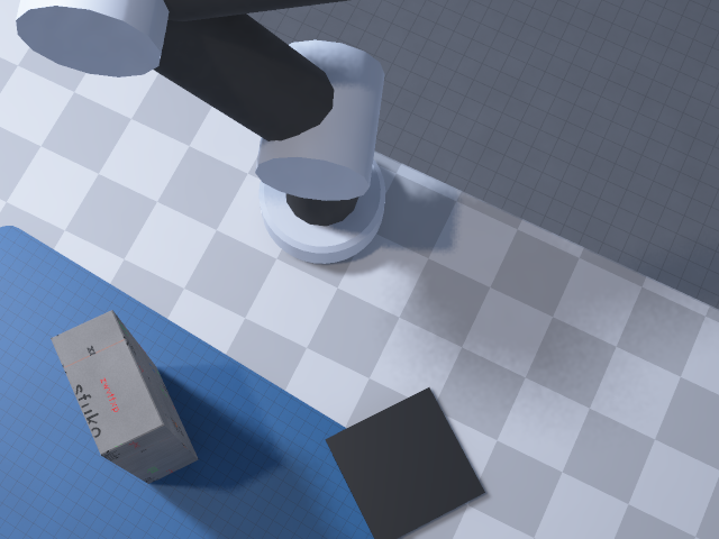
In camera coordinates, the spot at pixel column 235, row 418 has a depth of 82.0 centimeters.
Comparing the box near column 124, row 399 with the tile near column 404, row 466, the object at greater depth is the tile.
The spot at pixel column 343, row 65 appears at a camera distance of 69.0 centimeters.
